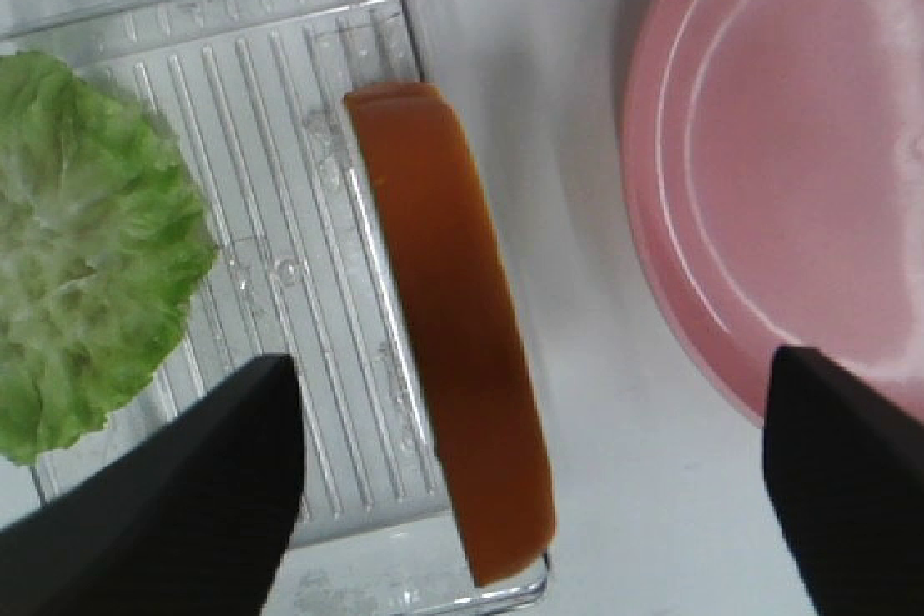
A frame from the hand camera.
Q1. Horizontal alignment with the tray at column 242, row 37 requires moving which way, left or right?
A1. left

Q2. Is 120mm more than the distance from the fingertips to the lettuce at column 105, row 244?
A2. nope

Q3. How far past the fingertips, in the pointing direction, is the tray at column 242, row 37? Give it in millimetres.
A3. approx. 165mm

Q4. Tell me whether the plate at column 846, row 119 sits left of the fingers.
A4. nope

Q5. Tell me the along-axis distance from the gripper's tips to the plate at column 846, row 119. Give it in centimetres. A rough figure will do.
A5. approx. 15cm

